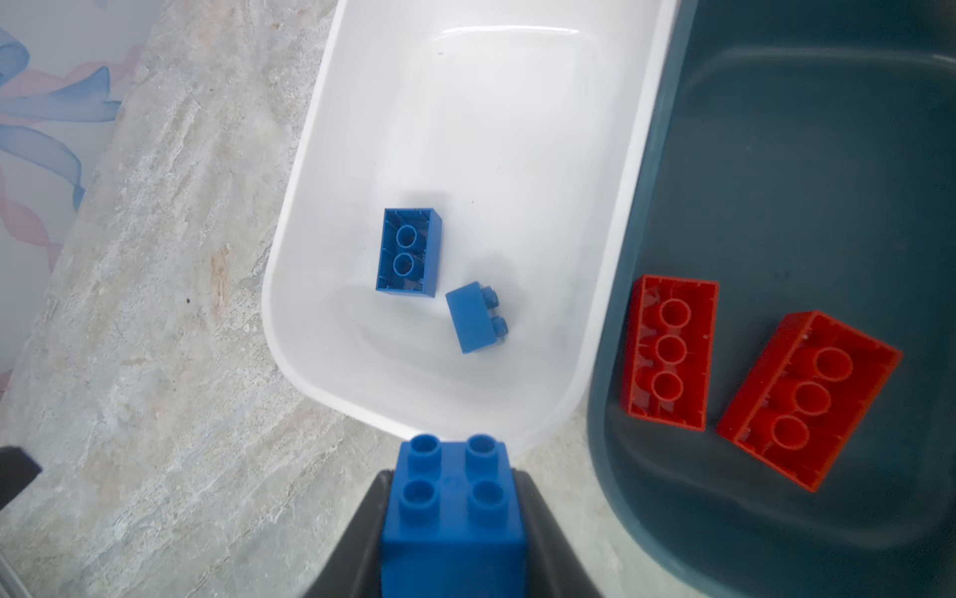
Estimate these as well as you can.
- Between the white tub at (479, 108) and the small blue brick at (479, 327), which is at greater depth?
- Comparing how far the white tub at (479, 108) and the small blue brick at (479, 327) are from the camera, the farther is the white tub.
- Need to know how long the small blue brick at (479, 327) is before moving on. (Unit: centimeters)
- The actual length of the small blue brick at (479, 327) is close to 3.2 centimeters.
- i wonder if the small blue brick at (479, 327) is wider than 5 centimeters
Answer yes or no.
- No
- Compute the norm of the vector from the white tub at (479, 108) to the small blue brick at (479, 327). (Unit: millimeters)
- The straight-line distance between the white tub at (479, 108) and the small blue brick at (479, 327) is 138 millimeters.
